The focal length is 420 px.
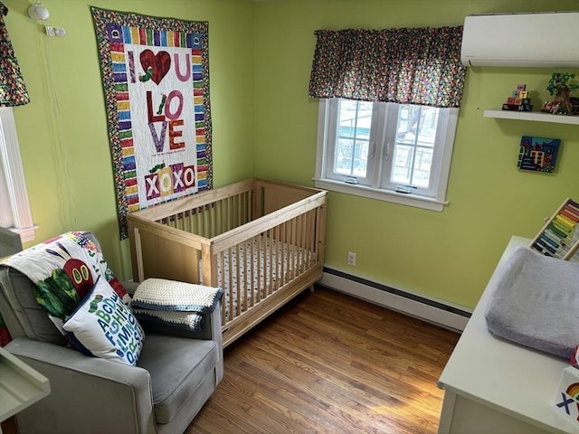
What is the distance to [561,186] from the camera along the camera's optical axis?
8.12 feet

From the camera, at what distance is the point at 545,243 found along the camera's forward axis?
210 cm

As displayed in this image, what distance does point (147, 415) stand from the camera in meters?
1.73

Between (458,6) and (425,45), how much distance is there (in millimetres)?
269

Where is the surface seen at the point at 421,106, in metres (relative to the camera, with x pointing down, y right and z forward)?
(-0.74, 0.88, 2.84)

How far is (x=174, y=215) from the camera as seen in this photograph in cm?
298

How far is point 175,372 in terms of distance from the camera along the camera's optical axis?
6.32 ft

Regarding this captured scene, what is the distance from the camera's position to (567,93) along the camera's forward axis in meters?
2.23

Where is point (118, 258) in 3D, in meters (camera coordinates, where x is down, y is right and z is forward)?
(0.27, -1.10, 2.74)

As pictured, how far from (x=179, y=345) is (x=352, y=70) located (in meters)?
2.11

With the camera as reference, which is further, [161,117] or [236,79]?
[236,79]

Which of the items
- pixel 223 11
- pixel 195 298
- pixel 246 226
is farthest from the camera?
pixel 223 11

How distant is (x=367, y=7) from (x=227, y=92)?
3.90 feet

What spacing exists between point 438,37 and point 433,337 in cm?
199

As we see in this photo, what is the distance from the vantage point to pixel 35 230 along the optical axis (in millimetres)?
2277

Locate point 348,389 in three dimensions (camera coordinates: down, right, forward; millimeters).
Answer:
(1006, 346, 2480)

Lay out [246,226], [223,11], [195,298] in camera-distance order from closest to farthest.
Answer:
[195,298], [246,226], [223,11]

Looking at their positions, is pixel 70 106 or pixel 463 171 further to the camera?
pixel 463 171

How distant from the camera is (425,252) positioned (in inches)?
121

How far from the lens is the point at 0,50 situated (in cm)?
192

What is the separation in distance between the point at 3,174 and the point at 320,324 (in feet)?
7.10

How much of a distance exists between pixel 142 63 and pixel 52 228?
1.11 meters

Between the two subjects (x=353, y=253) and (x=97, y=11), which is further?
(x=353, y=253)
